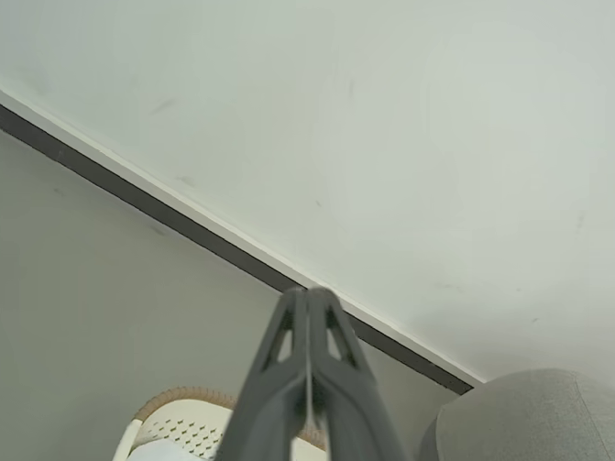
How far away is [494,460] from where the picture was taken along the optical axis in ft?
1.904

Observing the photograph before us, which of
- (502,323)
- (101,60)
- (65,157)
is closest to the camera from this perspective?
(101,60)

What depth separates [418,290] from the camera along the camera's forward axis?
845 millimetres

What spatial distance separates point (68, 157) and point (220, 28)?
33.0 centimetres

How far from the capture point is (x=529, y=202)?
2.378 feet

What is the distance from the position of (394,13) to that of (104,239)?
20.66 inches

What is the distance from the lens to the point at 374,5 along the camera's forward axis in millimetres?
585

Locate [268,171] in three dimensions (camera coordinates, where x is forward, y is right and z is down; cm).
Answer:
(72.5, -6.3, -9.3)

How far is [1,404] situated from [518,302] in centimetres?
82.8

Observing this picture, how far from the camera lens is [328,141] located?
2.265 feet

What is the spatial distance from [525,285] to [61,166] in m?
0.835

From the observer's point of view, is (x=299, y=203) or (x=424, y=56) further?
(x=299, y=203)

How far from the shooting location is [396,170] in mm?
709

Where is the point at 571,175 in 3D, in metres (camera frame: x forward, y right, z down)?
(0.693, 0.403, -0.084)

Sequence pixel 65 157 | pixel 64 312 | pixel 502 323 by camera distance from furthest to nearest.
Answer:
pixel 502 323
pixel 65 157
pixel 64 312

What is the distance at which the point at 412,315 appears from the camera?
0.883m

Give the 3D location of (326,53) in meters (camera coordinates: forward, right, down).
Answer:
(0.621, 0.026, -0.237)

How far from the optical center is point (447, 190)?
28.49 inches

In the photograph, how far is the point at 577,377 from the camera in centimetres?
61.6

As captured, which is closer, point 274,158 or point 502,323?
point 274,158

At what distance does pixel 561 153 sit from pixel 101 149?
2.319ft

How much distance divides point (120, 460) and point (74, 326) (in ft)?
0.942

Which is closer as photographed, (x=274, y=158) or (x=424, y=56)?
(x=424, y=56)
